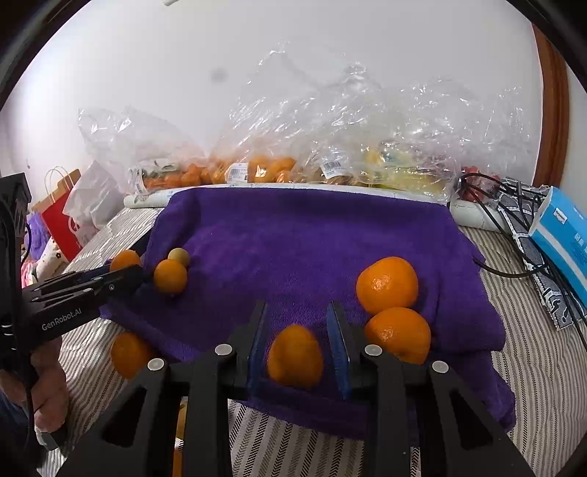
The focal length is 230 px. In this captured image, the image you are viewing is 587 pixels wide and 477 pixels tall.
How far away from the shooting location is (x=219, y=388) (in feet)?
0.193

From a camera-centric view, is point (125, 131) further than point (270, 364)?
Yes

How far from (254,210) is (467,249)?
0.234 m

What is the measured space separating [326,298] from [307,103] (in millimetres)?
306

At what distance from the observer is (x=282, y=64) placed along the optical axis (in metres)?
0.254

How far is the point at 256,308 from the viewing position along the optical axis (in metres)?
0.107

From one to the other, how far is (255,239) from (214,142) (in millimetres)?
309

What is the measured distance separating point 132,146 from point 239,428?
1.376ft

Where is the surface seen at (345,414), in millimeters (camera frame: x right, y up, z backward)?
(22, -75, -82)

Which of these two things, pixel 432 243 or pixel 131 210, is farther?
pixel 131 210

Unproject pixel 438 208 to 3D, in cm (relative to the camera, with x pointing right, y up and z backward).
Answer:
(14.6, 4.3, -19.9)

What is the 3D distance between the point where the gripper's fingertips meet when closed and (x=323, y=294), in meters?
0.051

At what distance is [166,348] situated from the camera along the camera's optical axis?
0.378 feet

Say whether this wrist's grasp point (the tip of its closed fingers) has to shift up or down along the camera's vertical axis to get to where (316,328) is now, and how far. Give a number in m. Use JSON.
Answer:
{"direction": "down", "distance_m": 0.020}

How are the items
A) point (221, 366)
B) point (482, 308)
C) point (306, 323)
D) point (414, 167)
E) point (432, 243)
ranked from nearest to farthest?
point (221, 366)
point (482, 308)
point (306, 323)
point (432, 243)
point (414, 167)

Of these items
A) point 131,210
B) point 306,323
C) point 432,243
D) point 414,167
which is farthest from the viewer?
point 131,210

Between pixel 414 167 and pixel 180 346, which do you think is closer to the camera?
pixel 180 346

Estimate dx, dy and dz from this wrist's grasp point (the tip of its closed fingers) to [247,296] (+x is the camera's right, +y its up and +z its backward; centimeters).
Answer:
(-4.3, -0.2, -5.4)

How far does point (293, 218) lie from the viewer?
25.7 centimetres

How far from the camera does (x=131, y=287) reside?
14.9 centimetres

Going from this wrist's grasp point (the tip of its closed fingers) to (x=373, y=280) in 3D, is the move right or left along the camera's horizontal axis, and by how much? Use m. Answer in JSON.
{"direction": "right", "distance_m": 0.047}

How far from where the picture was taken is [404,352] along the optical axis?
100 mm

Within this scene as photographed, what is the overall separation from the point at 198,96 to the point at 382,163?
391 millimetres

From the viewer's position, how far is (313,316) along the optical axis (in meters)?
0.162

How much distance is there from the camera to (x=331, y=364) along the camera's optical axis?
0.430 feet

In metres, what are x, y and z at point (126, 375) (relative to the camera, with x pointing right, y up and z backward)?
(-0.128, -0.094, -0.111)

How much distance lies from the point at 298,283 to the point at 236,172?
24.9 centimetres
